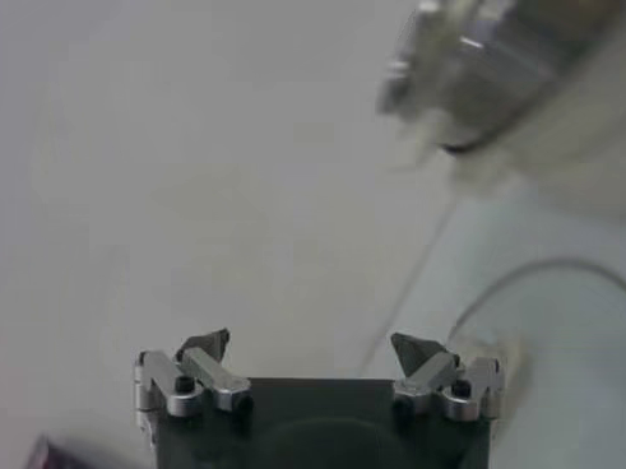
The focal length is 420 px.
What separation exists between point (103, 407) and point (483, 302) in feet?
2.209

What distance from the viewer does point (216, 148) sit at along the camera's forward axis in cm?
67.8

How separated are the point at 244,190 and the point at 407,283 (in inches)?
12.39

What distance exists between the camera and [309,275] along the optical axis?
717 mm

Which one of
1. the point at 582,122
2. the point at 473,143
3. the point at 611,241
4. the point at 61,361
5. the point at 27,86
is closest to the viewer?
the point at 582,122

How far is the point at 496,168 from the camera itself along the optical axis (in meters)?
0.332

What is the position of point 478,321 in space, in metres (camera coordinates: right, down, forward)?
(0.190, 0.100, 0.489)

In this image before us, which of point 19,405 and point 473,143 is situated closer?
point 473,143

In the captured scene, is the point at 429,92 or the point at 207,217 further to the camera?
the point at 207,217

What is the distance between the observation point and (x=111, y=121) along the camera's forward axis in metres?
0.664

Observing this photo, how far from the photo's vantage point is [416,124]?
0.336m

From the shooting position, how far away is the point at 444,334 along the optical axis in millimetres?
544

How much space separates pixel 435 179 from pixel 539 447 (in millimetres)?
442

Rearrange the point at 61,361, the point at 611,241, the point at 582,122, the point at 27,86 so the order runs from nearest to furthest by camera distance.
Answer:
the point at 582,122
the point at 611,241
the point at 27,86
the point at 61,361

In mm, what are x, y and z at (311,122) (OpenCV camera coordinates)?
(-3, -178, 677)

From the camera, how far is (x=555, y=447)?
1.070ft

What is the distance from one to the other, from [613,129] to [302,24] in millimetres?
495

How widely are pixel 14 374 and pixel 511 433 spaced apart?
80.1 cm

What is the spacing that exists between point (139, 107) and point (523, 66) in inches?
22.80

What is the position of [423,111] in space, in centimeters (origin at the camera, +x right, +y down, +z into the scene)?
(8.3, -9.2, 32.2)

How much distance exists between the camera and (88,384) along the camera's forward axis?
0.734 m

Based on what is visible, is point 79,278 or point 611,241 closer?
point 611,241

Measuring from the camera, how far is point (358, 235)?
2.323 ft
